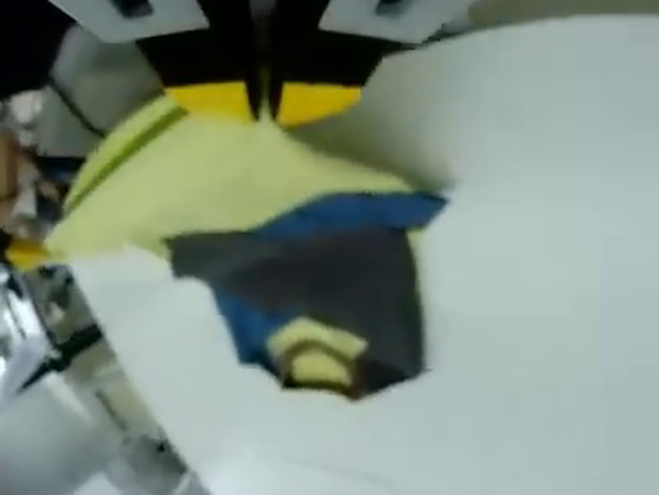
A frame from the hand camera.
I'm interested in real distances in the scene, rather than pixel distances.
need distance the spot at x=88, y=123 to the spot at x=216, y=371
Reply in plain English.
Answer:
Going straight from the spot at x=88, y=123 to the spot at x=216, y=371 covers 18.1 in.
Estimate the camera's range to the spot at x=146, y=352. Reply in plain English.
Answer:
The depth of the spot at x=146, y=352 is 27.4 in.
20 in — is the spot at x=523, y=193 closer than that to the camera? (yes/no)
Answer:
Yes
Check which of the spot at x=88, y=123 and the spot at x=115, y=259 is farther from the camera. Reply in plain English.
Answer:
Of the spot at x=88, y=123 and the spot at x=115, y=259, the more distant from the viewpoint is the spot at x=115, y=259.
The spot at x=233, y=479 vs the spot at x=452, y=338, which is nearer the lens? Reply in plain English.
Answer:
Of the spot at x=233, y=479 and the spot at x=452, y=338, the camera is closer to the spot at x=452, y=338.
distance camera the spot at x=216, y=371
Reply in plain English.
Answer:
In camera coordinates, the spot at x=216, y=371 has a depth of 22.8 in.
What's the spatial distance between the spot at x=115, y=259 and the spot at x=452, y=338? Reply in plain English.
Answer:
The 3D distance between the spot at x=115, y=259 and the spot at x=452, y=338 comes to 23.5 in.
